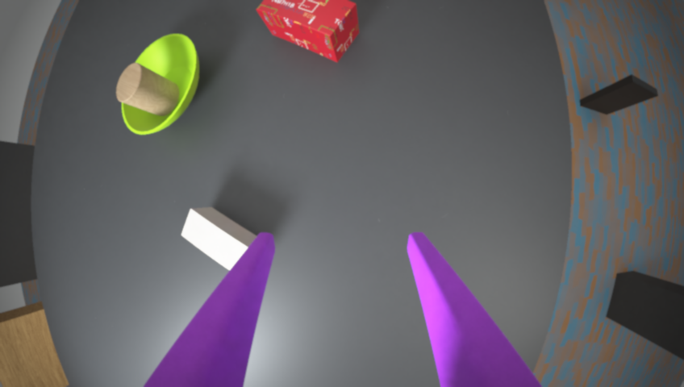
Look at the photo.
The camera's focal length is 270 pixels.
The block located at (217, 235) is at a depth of 23.0 centimetres.
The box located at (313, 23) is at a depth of 20.7 centimetres.
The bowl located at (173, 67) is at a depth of 27.6 centimetres.
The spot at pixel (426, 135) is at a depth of 24.7 centimetres.
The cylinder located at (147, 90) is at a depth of 21.9 centimetres.
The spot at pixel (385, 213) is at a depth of 25.1 centimetres.
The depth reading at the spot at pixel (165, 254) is 28.0 centimetres.
